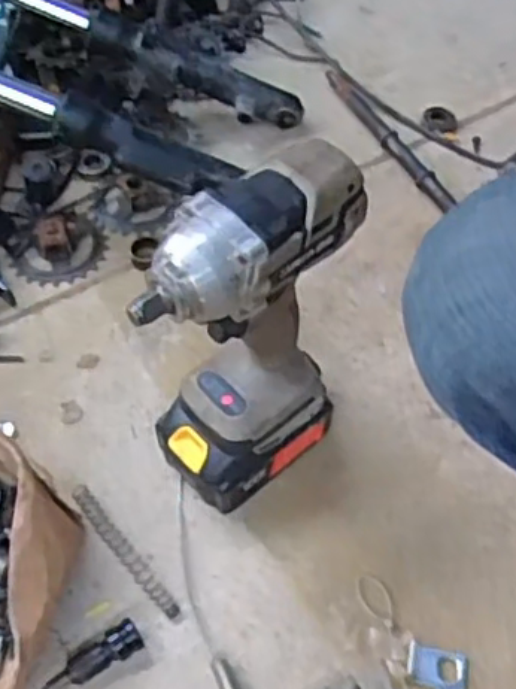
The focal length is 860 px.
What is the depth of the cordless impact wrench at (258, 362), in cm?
54.2
